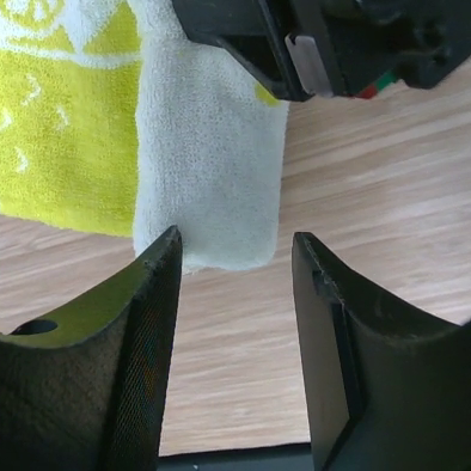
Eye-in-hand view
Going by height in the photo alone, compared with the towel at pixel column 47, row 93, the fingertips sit lower.
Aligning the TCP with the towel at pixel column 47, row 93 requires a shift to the left.
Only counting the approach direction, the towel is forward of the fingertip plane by 4.6 centimeters.
